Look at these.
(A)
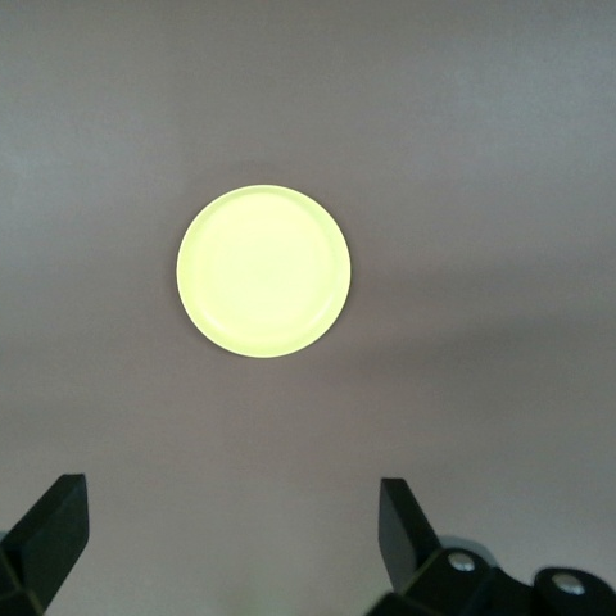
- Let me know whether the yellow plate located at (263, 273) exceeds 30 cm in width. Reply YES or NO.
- NO
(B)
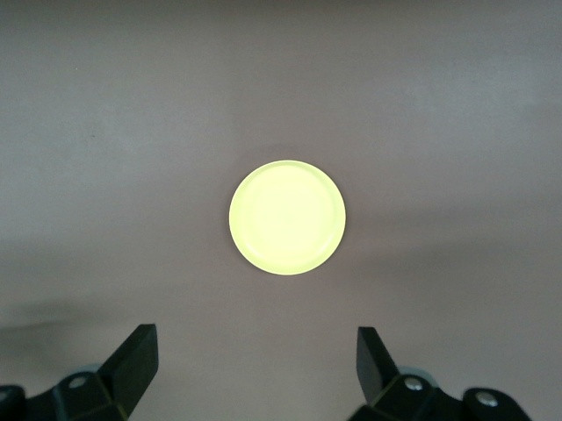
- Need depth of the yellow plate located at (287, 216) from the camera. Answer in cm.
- Around 54.8 cm
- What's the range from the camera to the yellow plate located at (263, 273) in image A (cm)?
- Around 53.7 cm
